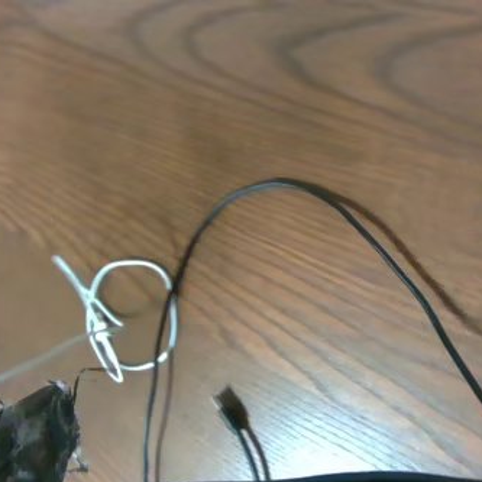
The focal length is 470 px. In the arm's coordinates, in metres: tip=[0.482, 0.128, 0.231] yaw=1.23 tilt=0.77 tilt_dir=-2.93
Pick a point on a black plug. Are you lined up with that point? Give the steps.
Black plug: pixel (227, 406)
Going straight down, the gripper lands at: (443, 380)
Gap right in the image ≈ -0.166 m
Gap up in the image ≈ -0.025 m
Image right, in the arm's axes = (cos(yaw), sin(yaw)) = (cos(1.23), sin(1.23)) = (0.334, 0.942)
Image up, in the arm's axes = (-sin(yaw), cos(yaw)) = (-0.942, 0.334)
Move = gap right × image right + gap up × image up = -0.166 × (0.334, 0.942) + (-0.025) × (-0.942, 0.334) = (-0.032, -0.165) m
Goal = tip + move = (0.482, 0.128) + (-0.032, -0.165) = (0.450, -0.037) m
Distance to move = √((-0.032)² + (-0.165)²) = 0.168 m
Lined up (within 0.02 m)? 0.168 ≥ 0.02, so no
